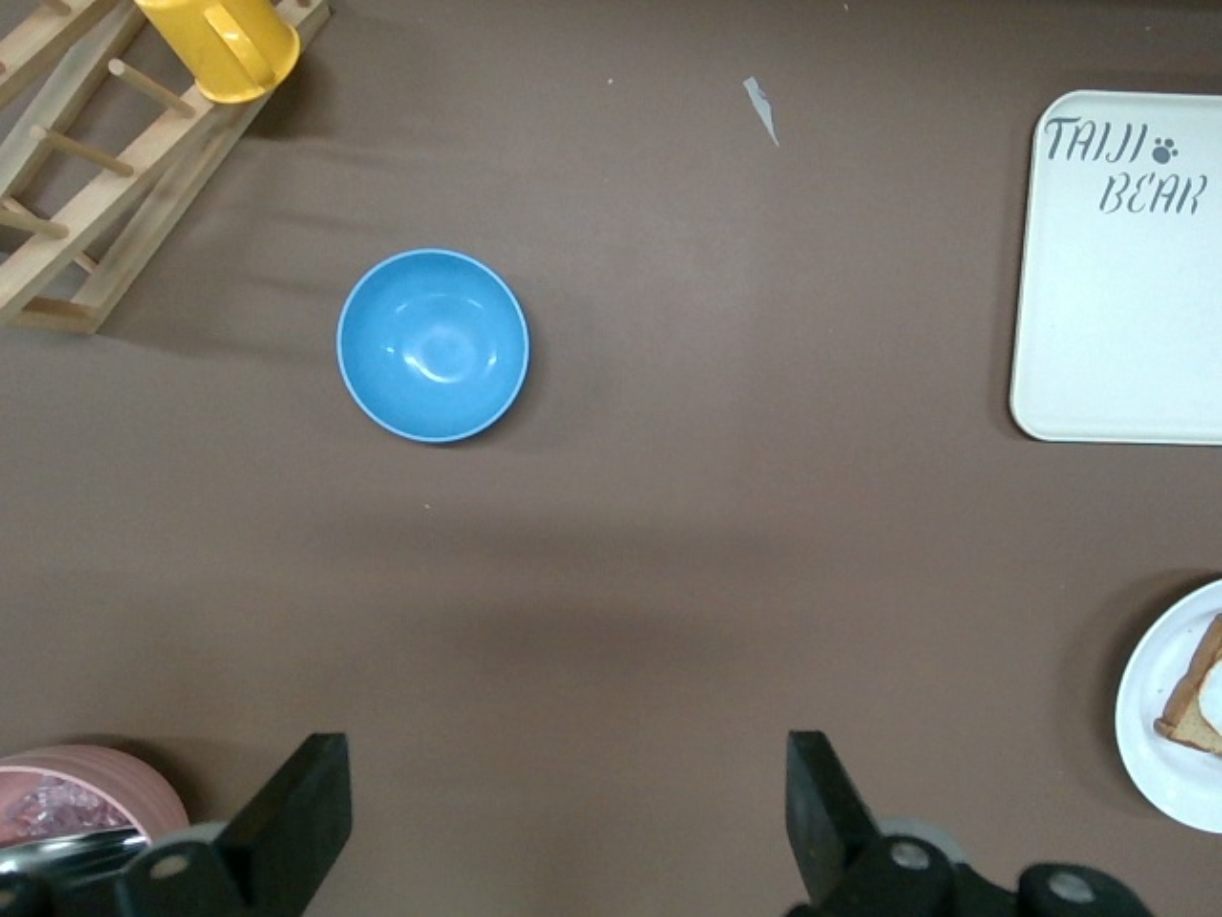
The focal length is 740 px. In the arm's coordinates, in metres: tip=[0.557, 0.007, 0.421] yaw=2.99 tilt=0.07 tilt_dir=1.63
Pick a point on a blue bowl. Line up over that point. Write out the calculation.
Blue bowl: at (430, 339)
Going straight down, the gripper lands at: (596, 463)
Error right in the picture ≈ -0.122 m
Error up in the picture ≈ 0.098 m
Picture right, in the arm's axes = (cos(yaw), sin(yaw)) = (cos(2.99), sin(2.99)) = (-0.989, 0.151)
Picture up, in the arm's axes = (-sin(yaw), cos(yaw)) = (-0.151, -0.989)
Move = error right * picture right + error up * picture up = -0.122 * (-0.989, 0.151) + 0.098 * (-0.151, -0.989) = (0.106, -0.115) m
Target = tip + move = (0.557, 0.007) + (0.106, -0.115) = (0.663, -0.108) m
Distance to move = sqrt(0.106^2 + (-0.115)^2) = 0.156 m
Lined up to begin with (within 0.02 m)? 0.156 >= 0.02, so no
